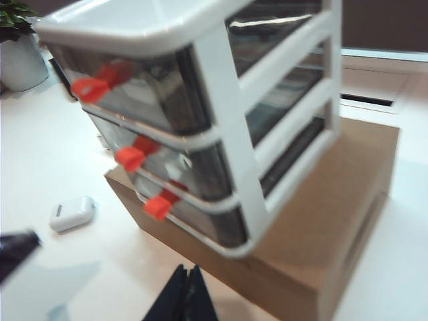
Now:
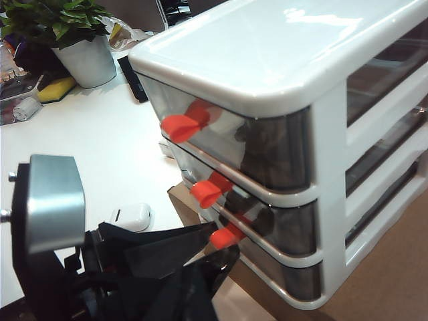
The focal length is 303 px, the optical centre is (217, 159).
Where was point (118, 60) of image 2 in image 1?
[50, 61]
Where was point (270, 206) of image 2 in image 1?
[183, 153]
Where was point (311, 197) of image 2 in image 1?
[215, 138]
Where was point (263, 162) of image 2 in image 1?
[167, 108]
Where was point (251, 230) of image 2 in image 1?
[177, 187]
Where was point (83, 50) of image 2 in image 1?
[9, 51]
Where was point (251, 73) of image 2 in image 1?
[141, 21]
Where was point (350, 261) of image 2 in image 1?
[271, 207]
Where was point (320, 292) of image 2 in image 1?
[246, 237]
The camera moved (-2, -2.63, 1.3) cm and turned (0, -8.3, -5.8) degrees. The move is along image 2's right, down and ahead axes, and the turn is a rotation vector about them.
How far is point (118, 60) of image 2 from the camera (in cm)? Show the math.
Same point in image 1: (50, 61)
Lens distortion: small
Corrected for the turn = (50, 61) rotated by (0, 8.3, 5.8) degrees = (113, 54)
Shift in y = 54 - 60 = -6 px, too small to triangulate
Depth by eye ≈ 98.4 cm
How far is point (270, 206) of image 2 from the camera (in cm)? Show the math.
Same point in image 1: (183, 153)
Lens distortion: small
Corrected for the turn = (183, 153) rotated by (0, 8.3, 5.8) degrees = (228, 152)
Shift in y = 152 - 206 = -54 px
Pixels from centre = 152 - 159 = -7 px
Depth = (focal length × move down - pixels from centre × move ahead) / shift = (303 × (-2.63) - (-7) × 1.3) / (-54) = (-796.89 - (-9.1)) / (-54) = -787.79 / (-54) = 14.6 cm
